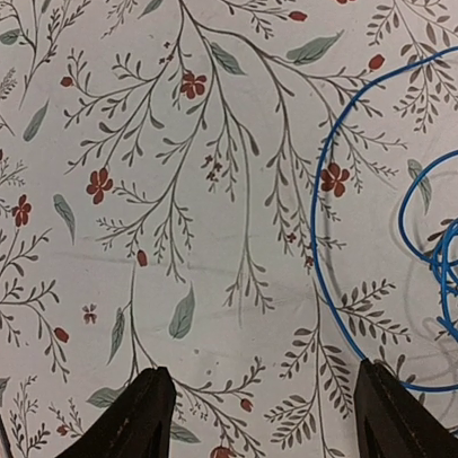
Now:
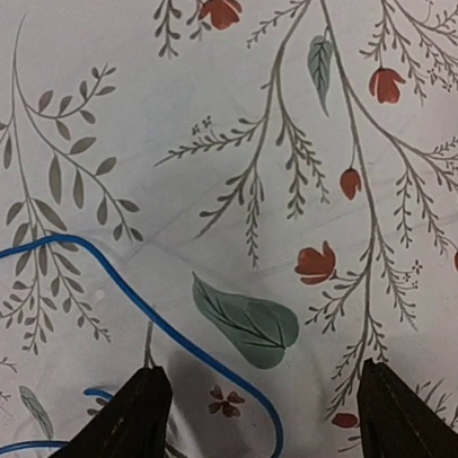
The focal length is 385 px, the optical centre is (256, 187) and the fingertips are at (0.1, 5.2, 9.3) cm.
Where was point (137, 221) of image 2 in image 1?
out of view
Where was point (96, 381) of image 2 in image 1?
out of view
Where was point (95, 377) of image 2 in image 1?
out of view
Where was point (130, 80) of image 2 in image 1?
out of view
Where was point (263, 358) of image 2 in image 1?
out of view
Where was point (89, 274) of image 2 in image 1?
out of view
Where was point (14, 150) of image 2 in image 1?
[400, 19]
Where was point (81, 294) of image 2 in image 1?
[455, 91]
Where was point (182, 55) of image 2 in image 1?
out of view
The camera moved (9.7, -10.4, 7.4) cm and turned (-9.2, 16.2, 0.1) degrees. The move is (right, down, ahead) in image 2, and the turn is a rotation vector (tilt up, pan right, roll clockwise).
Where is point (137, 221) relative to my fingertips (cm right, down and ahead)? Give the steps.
Match in image 1: out of view, so can't triangulate
Depth by eye ≈ 10.2 cm
Right of the camera = (x - centre x) × depth / focal length = (137 - 256) × 10.2 / 385 = -3.2 cm
Down from the camera = (y - centre y) × depth / focal length = (221 - 187) × 10.2 / 385 = 0.9 cm
Offset = (right, down, depth) - fingertips = (-3.2, 0.9, 10.2) - (0.1, 5.2, 9.3) = (-3.3, -4.3, 0.9) cm
Between the fingers? no
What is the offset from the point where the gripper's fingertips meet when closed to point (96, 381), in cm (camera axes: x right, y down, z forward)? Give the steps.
Match in image 1: out of view, so can't triangulate
Depth by eye ≈ 9.9 cm
Right of the camera ≈ -4.8 cm
Down from the camera ≈ 5.8 cm
Offset = (right, down, depth) - fingertips = (-4.8, 5.8, 9.9) - (0.1, 5.2, 9.3) = (-4.9, 0.6, 0.6) cm
Between the fingers? maybe
